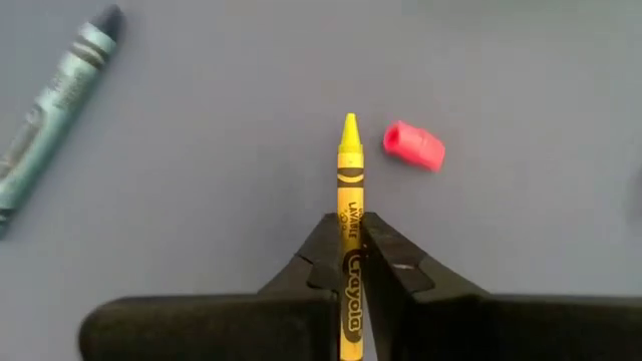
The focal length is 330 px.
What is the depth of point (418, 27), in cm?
12.5
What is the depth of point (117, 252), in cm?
11.3
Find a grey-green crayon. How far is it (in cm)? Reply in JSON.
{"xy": [55, 95], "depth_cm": 11.0}
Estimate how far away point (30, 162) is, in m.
0.110
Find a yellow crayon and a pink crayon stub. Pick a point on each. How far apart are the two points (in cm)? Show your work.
Yellow crayon: pixel (349, 175), depth: about 10.3 cm
Pink crayon stub: pixel (413, 147), depth: about 11.6 cm
Offset in the image plane: about 2.6 cm
Depth offset = 11.6 - 10.3 = 1.3 cm
Total distance = sqrt(offset in the image plane^2 + depth offset^2) = sqrt(2.6^2 + 1.3^2) = 2.9 cm
